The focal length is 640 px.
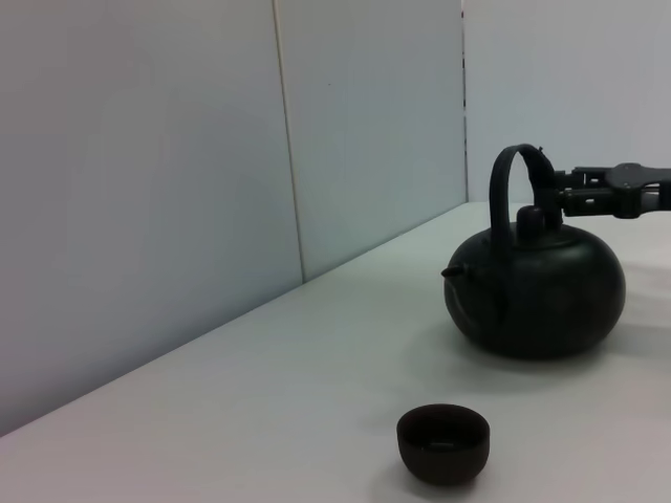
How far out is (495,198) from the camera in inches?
18.34

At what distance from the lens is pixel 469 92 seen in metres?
0.952

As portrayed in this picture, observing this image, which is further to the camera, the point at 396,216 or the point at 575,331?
the point at 396,216

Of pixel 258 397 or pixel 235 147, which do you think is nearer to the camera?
pixel 258 397

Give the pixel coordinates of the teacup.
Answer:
[442, 443]

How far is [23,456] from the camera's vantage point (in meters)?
0.428

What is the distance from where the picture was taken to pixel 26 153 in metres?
0.458

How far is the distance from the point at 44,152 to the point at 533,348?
15.04 inches

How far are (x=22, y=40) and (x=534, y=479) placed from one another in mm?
433

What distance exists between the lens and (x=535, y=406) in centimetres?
42.3

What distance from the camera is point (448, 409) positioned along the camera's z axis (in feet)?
1.231

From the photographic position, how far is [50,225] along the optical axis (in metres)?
0.479

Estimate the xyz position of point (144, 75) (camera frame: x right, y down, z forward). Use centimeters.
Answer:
(-15.0, -14.5, 52.3)

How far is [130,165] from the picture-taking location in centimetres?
52.4

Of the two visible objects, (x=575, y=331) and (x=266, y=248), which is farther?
(x=266, y=248)

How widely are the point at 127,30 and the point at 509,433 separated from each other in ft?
1.341

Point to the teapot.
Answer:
[535, 288]

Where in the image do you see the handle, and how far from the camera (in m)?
[505, 178], 0.466 m

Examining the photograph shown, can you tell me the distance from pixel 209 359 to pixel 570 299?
292 millimetres

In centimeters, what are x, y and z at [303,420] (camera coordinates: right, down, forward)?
(-1.7, 11.4, 43.6)
